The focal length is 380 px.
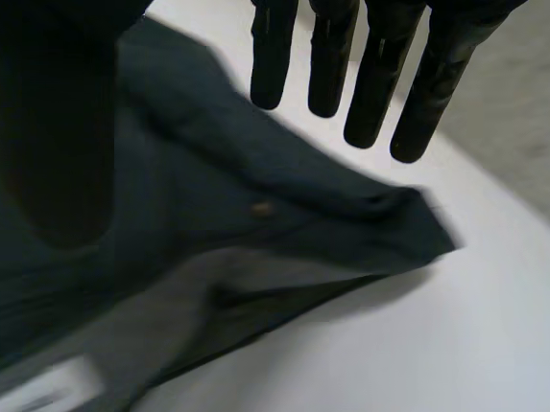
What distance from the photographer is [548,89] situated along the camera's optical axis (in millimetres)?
570

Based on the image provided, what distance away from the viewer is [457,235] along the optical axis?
0.44m

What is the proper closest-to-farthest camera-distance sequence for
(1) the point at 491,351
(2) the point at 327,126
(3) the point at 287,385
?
(3) the point at 287,385 → (1) the point at 491,351 → (2) the point at 327,126

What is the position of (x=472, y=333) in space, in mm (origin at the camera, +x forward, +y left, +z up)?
(321, -168, -109)

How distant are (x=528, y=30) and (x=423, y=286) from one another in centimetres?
47.3

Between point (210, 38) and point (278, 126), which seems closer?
point (278, 126)

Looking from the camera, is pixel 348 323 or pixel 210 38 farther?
pixel 210 38

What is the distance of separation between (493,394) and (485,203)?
333mm

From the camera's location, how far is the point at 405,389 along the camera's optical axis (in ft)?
0.82

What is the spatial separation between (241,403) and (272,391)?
0.02m

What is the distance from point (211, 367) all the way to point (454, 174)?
0.50 metres

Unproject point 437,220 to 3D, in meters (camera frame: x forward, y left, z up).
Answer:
(0.358, -0.152, -0.014)

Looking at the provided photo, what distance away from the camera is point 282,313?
0.828 ft

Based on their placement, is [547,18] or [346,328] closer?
[346,328]

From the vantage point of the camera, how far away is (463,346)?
12.03 inches

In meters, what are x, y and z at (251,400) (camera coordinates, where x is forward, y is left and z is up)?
(0.205, 0.013, -0.107)

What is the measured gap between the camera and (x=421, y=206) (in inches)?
13.97

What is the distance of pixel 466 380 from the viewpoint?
281 millimetres

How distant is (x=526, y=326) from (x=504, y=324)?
3.6 cm

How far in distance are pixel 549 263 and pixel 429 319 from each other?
30.4 cm

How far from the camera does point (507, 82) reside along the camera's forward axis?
1.976ft

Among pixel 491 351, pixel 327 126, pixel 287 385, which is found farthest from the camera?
pixel 327 126

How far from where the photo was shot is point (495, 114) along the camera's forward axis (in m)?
0.62
